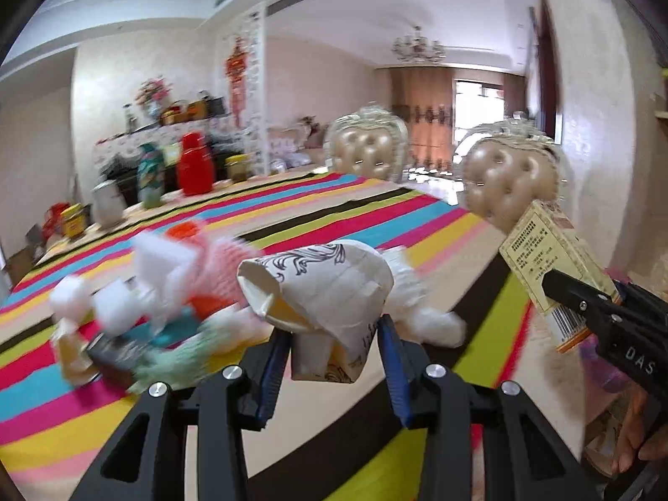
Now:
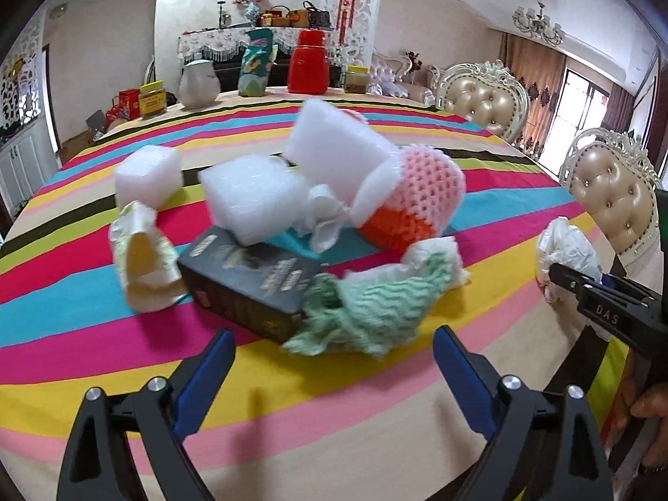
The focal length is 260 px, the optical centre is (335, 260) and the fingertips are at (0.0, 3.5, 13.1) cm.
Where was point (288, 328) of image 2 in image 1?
[131, 380]
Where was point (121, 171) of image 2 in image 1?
[53, 298]
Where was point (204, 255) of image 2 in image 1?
[96, 346]
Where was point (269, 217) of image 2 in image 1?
[121, 319]
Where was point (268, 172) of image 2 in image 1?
[120, 291]
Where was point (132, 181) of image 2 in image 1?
[61, 304]
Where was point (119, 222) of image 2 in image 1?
[54, 334]
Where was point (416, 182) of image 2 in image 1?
[217, 270]
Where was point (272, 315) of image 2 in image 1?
[123, 374]
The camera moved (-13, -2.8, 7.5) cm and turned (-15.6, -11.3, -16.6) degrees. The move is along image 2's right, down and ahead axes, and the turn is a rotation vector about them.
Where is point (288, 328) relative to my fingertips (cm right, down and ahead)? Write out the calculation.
Same point in image 1: (131, 380)
Lens distortion: too large to triangulate
Depth by eye: about 12.5 cm
Right of the camera = (x - centre x) * depth / focal length = (288 - 335) * 12.5 / 260 = -2.3 cm
Down from the camera = (y - centre y) * depth / focal length = (328 - 260) * 12.5 / 260 = 3.3 cm
From the fingertips = (right, down, depth) - fingertips = (-2.3, 3.3, 12.5) - (0.0, 3.5, 13.1) = (-2.3, -0.2, -0.6) cm
Between the fingers? maybe
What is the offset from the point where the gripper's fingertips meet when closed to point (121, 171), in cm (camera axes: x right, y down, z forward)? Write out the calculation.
Same point in image 1: (53, 298)
Lens distortion: too large to triangulate
Depth by eye: about 18.5 cm
Right of the camera: about -21.7 cm
Down from the camera: about -9.0 cm
From the fingertips = (right, down, depth) - fingertips = (-21.7, -9.0, 18.5) - (0.0, 3.5, 13.1) = (-21.7, -12.5, 5.4) cm
Between the fingers? no
